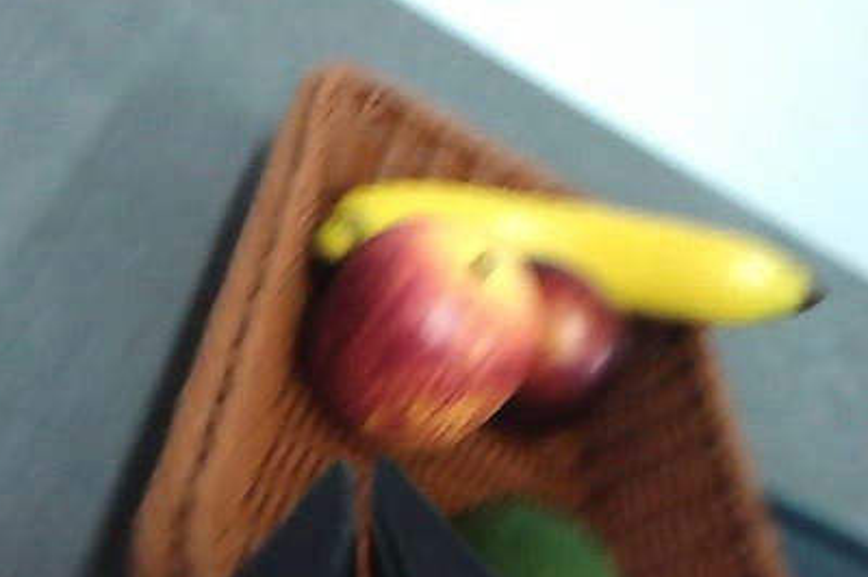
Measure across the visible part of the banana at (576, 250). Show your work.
Physical size ≈ 19.2 cm
Endpoints: (333, 208), (820, 294)
Size in pixels = sqrt((820 - 333)^2 + (294 - 208)^2) = 495 px
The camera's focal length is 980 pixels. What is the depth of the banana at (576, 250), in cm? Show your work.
Depth = focal length * physical size / size in pixels = 980 * 19.2 / 495 = 38.0 cm
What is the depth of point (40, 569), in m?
0.24
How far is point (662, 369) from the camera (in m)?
0.39
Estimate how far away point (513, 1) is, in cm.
69.1
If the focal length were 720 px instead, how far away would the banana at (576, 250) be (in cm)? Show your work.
Depth = focal length * physical size / size in pixels = 720 * 19.2 / 495 = 27.9 cm
